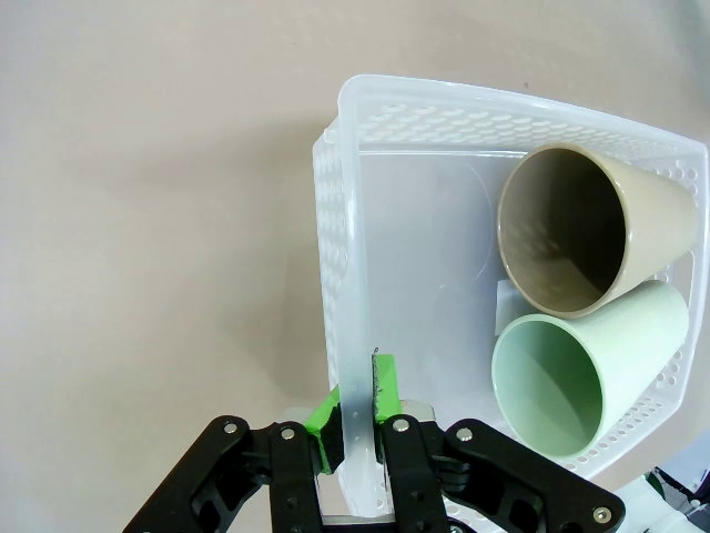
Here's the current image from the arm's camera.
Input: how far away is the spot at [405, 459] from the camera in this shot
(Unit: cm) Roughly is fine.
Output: roughly 9 cm
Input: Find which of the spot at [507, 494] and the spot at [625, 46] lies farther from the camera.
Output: the spot at [625, 46]
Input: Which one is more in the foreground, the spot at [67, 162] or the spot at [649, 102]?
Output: the spot at [67, 162]
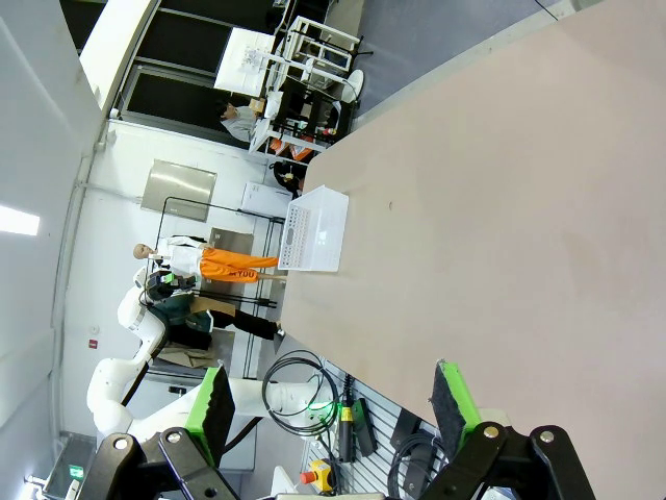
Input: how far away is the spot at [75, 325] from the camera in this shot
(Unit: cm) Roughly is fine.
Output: roughly 365 cm
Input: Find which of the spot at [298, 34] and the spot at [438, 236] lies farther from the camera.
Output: the spot at [298, 34]
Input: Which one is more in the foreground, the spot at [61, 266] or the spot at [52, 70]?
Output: the spot at [52, 70]
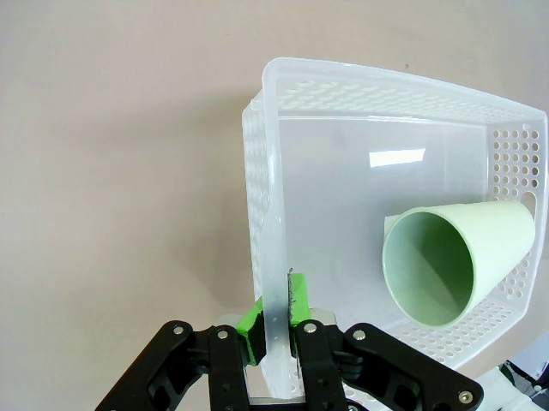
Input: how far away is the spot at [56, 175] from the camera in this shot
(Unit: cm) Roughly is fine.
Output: roughly 20 cm
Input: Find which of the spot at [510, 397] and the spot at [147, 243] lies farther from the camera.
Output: the spot at [510, 397]
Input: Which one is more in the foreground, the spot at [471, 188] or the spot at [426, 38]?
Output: the spot at [426, 38]
